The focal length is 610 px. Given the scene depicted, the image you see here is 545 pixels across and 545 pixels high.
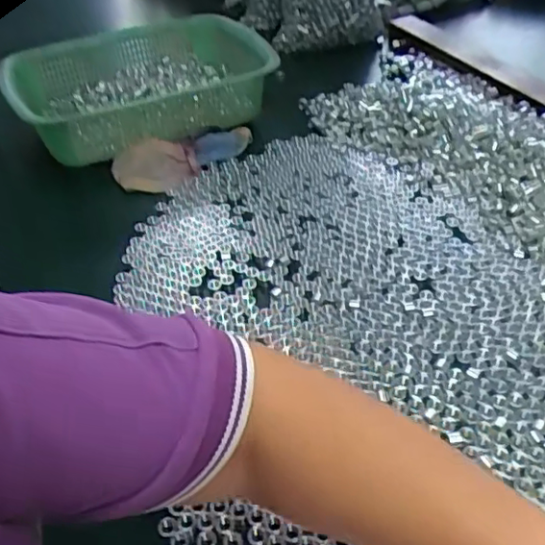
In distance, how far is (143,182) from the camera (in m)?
0.670

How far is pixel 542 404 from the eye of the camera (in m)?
0.433

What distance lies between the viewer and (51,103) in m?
0.816

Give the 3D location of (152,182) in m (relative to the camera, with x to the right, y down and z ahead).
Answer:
(-0.131, -0.099, 0.669)

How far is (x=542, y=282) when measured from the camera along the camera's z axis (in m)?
0.524

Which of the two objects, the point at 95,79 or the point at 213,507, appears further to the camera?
the point at 95,79

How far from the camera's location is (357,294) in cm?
52.6

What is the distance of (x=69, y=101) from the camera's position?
0.816 meters

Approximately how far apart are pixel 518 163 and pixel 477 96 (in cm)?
20.4

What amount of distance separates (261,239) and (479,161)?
0.247m

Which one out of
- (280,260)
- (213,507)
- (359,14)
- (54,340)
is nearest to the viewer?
(54,340)

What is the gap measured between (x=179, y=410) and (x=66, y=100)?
661mm

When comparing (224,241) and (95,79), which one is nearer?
(224,241)

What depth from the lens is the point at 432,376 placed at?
45.7 centimetres

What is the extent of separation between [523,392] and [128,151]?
46.5 cm

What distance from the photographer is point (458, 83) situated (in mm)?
800

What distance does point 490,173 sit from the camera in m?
0.628

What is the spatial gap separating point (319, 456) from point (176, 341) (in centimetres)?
8.5

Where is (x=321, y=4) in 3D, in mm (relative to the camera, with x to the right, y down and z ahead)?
(76, -417, 953)

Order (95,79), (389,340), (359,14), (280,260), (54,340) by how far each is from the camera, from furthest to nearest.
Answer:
(359,14)
(95,79)
(280,260)
(389,340)
(54,340)

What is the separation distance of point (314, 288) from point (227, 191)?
0.190m

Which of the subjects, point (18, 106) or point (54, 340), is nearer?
point (54, 340)

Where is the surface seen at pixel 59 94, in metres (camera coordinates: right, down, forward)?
(-0.281, -0.234, 0.807)
